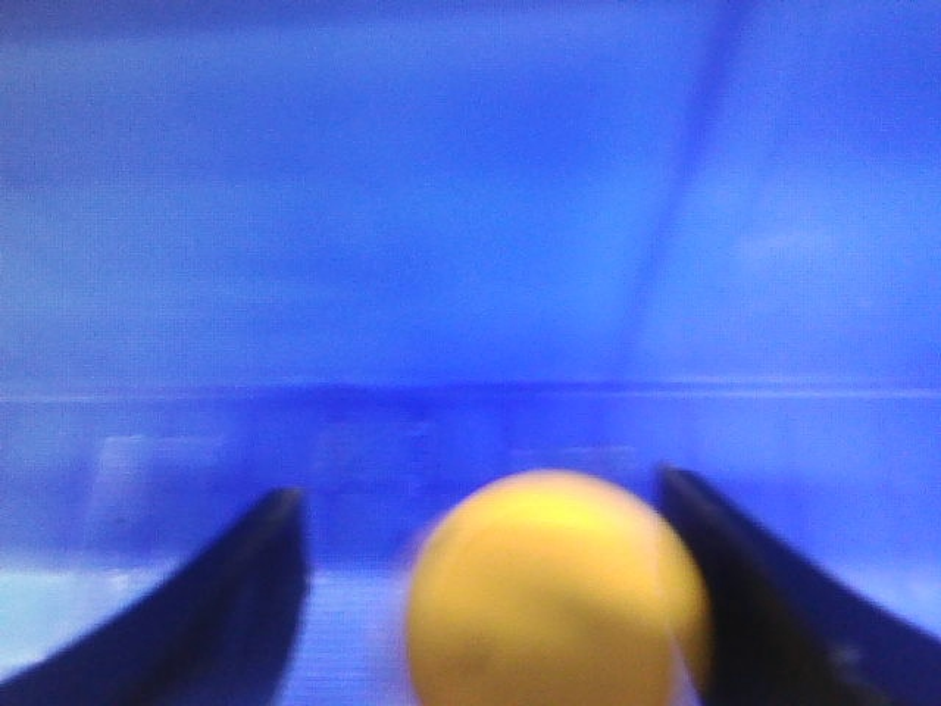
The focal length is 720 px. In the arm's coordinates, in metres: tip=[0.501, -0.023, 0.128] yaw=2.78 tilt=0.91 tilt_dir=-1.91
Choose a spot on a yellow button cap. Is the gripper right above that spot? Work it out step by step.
Yellow button cap: at (552, 589)
Where the gripper would land: (484, 535)
Error right in the image ~ 0.008 m
Error up in the image ~ -0.013 m
Image right, in the arm's axes = (cos(yaw), sin(yaw)) = (cos(2.78), sin(2.78)) = (-0.935, 0.354)
Image up, in the arm's axes = (-sin(yaw), cos(yaw)) = (-0.354, -0.935)
Move = error right * image right + error up * image up = 0.008 * (-0.935, 0.354) + (-0.013) * (-0.354, -0.935) = (-0.003, 0.015) m
Goal = tip + move = (0.501, -0.023) + (-0.003, 0.015) = (0.498, -0.008) m
Distance to move = sqrt((-0.003)**2 + 0.015**2) = 0.015 m
Lined up (within 0.02 m)? 0.015 < 0.02, so yes
